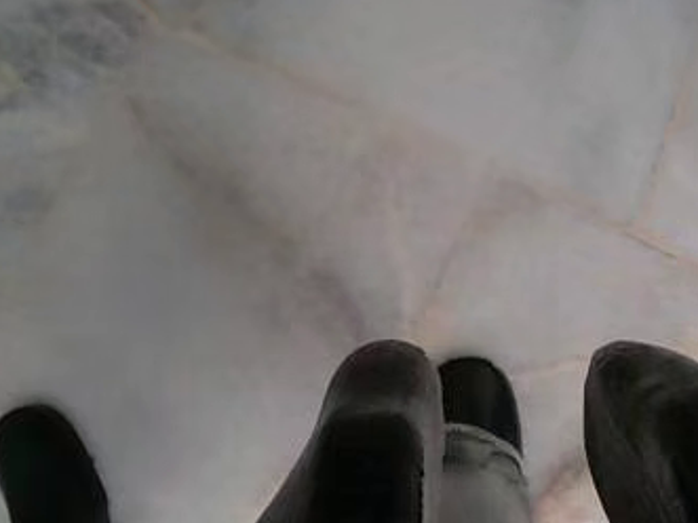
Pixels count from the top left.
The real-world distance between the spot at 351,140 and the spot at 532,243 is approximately 6.4 inches.
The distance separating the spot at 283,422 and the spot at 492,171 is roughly 9.8 inches.
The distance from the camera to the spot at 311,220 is 26.3 inches.
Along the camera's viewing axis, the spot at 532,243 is 25.0 inches out.
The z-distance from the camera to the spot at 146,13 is 27.9 inches.
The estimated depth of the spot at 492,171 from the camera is 25.5 inches.
